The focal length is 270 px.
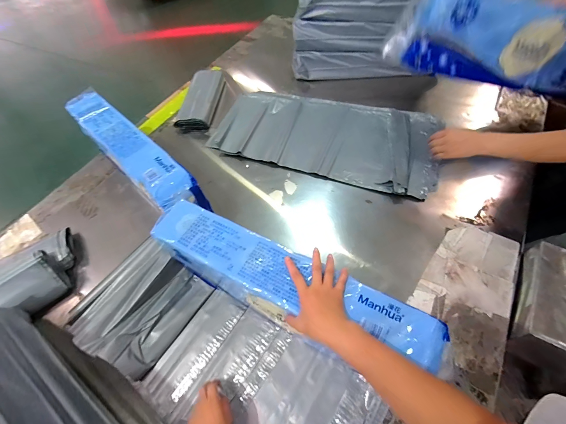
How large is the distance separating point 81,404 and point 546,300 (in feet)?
3.28

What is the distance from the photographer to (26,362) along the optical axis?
0.55m

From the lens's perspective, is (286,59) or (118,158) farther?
(286,59)

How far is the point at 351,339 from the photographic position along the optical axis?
407 millimetres

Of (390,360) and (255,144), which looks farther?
(255,144)

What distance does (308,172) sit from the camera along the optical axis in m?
0.92

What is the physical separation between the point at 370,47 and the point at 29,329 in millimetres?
1380

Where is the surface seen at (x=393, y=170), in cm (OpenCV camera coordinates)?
(34.6, -13.1, 84.6)

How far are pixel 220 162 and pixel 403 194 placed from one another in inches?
24.46

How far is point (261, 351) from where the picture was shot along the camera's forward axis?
2.096 ft

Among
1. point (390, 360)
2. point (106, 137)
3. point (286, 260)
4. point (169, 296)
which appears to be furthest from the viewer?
point (106, 137)

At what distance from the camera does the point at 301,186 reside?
899mm

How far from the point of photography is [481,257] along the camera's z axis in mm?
724

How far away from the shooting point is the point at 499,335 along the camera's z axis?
2.037 ft

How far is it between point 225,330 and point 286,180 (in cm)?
49.2

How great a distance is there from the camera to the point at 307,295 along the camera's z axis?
0.47 m

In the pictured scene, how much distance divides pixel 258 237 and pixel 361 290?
0.23m

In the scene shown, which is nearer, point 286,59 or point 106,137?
point 106,137

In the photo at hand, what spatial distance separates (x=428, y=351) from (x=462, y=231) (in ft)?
1.53

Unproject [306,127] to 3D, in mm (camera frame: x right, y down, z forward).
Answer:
(89, -318, 1019)

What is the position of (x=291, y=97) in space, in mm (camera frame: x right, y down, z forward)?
(37, -488, 1150)

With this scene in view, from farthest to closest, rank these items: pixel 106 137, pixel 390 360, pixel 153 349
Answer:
pixel 106 137 > pixel 153 349 > pixel 390 360

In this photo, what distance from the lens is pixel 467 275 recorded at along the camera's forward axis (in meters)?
0.69
